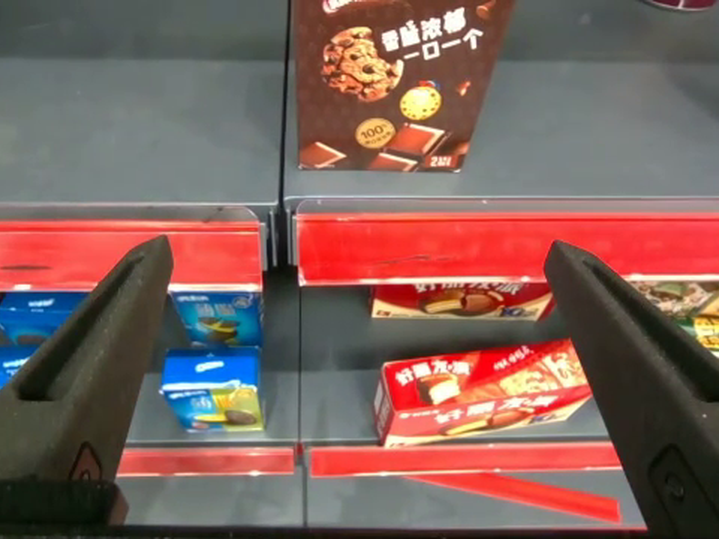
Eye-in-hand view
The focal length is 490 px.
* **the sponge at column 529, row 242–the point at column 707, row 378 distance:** Not in this picture
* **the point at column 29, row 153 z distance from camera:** 270 millimetres
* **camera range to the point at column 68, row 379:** 78 millimetres
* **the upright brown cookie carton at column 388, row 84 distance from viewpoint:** 233 millimetres
